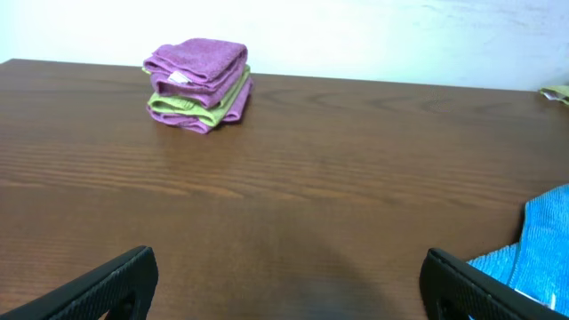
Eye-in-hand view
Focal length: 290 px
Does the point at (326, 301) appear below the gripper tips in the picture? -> Yes
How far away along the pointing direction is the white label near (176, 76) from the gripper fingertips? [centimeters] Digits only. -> 29.5
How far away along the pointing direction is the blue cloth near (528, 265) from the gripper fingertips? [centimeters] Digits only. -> 11.9
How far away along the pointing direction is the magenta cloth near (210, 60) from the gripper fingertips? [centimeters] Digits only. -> 34.1
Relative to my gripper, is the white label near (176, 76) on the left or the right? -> left
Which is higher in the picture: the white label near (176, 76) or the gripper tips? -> The white label near (176, 76)
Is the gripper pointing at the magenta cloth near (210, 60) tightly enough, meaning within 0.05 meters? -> No
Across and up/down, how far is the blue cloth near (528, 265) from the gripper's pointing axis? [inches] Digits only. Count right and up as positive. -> +8.5, -4.9
